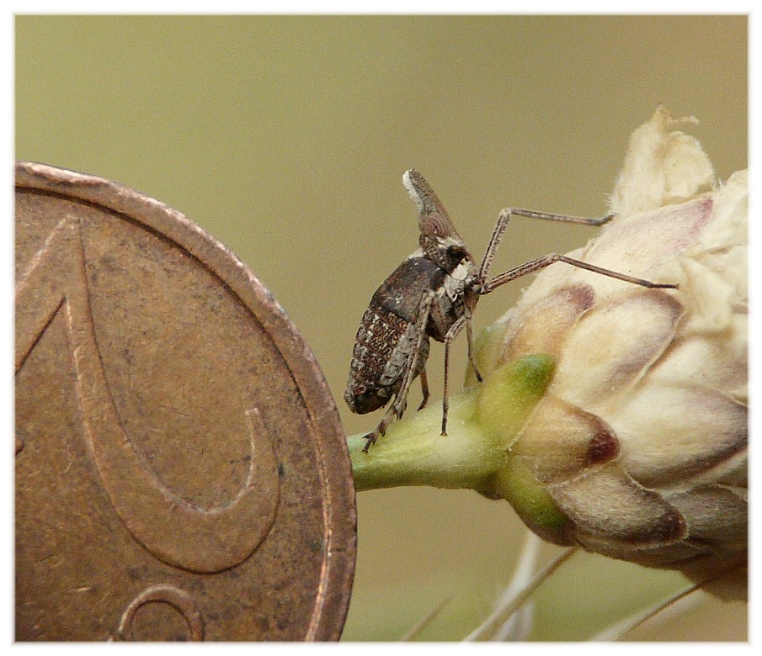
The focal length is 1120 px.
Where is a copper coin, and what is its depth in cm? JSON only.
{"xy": [167, 432], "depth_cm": 3.1}
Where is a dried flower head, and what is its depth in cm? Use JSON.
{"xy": [612, 379], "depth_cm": 3.0}
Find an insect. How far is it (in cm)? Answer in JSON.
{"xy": [433, 305], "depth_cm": 3.3}
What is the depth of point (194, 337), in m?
0.031
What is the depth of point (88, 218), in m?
0.031
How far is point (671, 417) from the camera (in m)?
0.029
